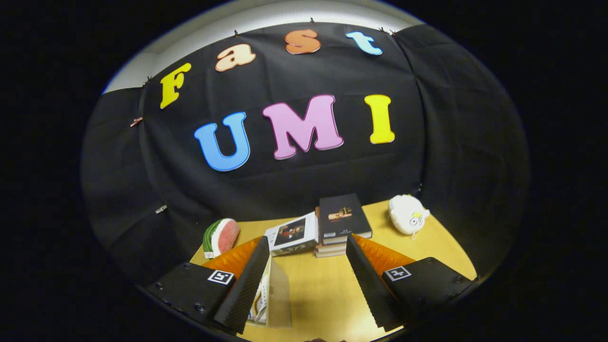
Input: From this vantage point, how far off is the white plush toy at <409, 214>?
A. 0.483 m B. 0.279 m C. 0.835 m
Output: A
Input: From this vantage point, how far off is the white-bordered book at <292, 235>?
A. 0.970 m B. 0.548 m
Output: B
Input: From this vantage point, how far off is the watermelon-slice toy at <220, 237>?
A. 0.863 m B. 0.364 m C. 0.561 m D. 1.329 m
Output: C
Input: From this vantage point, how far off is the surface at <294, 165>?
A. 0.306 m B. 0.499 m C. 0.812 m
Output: C
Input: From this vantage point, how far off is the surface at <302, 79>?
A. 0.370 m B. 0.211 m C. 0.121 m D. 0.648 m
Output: D
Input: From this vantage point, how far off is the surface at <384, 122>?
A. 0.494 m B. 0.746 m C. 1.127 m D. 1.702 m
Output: B
